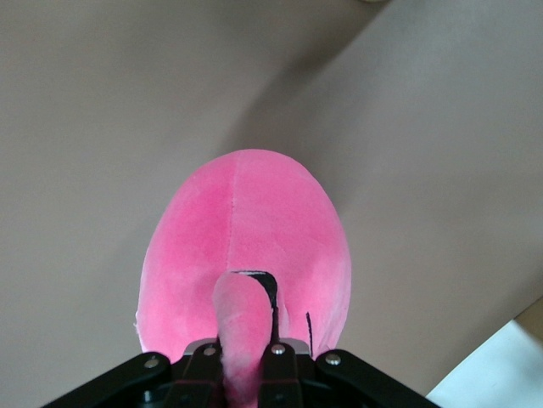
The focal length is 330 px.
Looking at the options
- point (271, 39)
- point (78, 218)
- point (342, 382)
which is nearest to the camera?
point (342, 382)

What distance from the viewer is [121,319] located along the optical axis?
0.475 metres

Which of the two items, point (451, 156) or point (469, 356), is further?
point (469, 356)

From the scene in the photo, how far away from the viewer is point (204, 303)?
0.180 m

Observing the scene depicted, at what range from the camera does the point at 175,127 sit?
1.425 feet

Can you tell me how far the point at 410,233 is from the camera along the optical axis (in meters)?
0.461

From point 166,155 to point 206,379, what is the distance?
0.382 metres

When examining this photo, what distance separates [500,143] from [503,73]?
0.090 m

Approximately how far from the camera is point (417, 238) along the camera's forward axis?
0.462 m

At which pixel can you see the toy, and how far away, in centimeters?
(247,247), 19.0 centimeters

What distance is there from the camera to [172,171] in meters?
0.443

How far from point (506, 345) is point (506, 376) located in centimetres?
5.1

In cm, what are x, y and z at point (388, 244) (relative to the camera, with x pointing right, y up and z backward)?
(16.2, -5.5, -46.3)

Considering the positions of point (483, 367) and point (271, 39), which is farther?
point (483, 367)

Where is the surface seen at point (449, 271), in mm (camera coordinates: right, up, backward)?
(253, -95, -470)

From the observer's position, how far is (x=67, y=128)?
17.02 inches

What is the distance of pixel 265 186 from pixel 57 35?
1.282 ft

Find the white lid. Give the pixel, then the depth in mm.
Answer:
(500,374), 490 mm

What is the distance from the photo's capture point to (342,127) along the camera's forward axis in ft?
1.436
